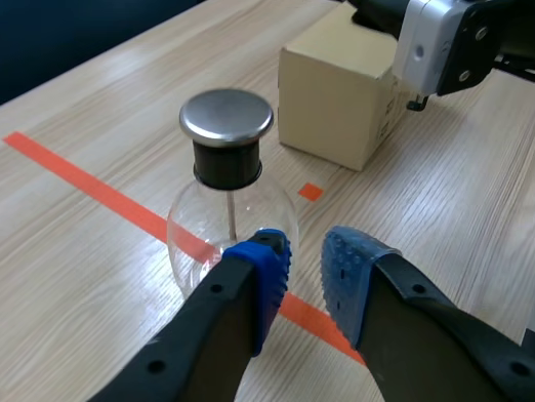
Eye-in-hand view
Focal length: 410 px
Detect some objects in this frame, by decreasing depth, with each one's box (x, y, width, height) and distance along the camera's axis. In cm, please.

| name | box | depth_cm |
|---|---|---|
| beige cardboard box | [278, 3, 132, 167] | 35.7 |
| glass bottle with lid | [167, 89, 131, 207] | 23.4 |

